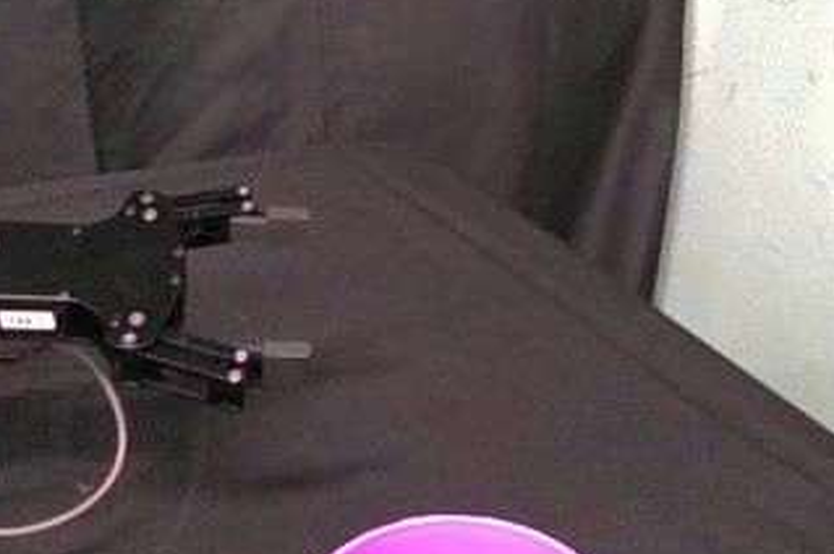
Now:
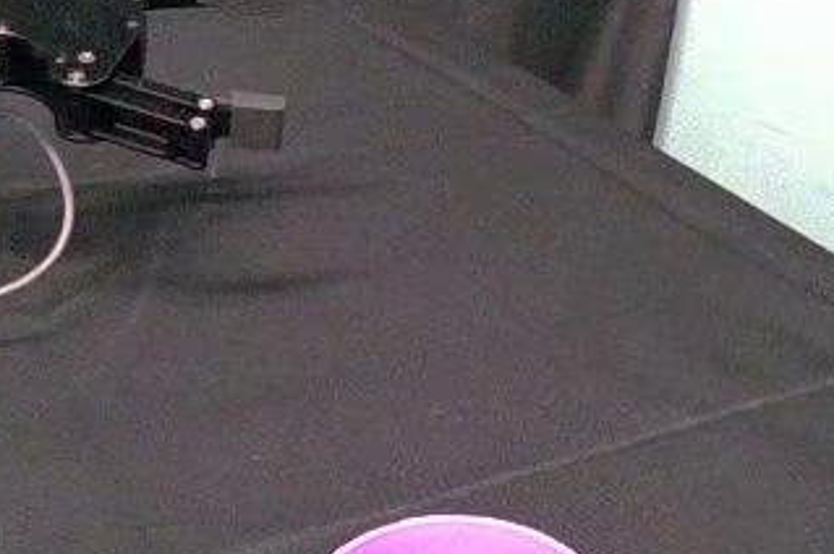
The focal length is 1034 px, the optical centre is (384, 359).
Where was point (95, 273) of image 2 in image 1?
[144, 473]
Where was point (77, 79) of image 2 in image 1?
[129, 342]
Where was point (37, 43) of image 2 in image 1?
[94, 306]
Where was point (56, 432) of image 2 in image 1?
out of view
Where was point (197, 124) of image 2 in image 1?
[234, 376]
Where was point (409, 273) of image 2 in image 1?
[426, 461]
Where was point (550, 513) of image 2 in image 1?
out of view
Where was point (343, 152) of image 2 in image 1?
[364, 327]
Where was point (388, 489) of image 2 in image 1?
out of view
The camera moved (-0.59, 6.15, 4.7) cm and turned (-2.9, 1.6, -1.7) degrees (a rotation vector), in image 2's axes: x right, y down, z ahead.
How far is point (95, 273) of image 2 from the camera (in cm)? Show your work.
Same point in image 1: (144, 473)
Lens distortion: small
Without the rotation = (144, 473) rotated by (2.9, -1.6, 1.7) degrees = (112, 413)
Disparity in y = 413 − 273 = 140 px
Pixels from centre = 413 − 359 = 54 px
Depth = (focal length × move down − pixels from centre × move ahead) ÷ disparity = (1034 × 6.15 − 54 × 4.7) ÷ 140 = (6359.1 − 253.8) ÷ 140 = 6105.3 ÷ 140 = 43.6 cm
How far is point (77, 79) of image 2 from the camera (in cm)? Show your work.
Same point in image 1: (129, 342)
Lens distortion: small
Without the rotation = (129, 342) rotated by (2.9, -1.6, 1.7) degrees = (99, 281)
Disparity in y = 281 − 79 = 202 px
Pixels from centre = 281 − 359 = -78 px
Depth = (focal length × move down − pixels from centre × move ahead) ÷ disparity = (1034 × 6.15 − (-78) × 4.7) ÷ 202 = (6359.1 − (-366.6)) ÷ 202 = 6725.7 ÷ 202 = 33.3 cm
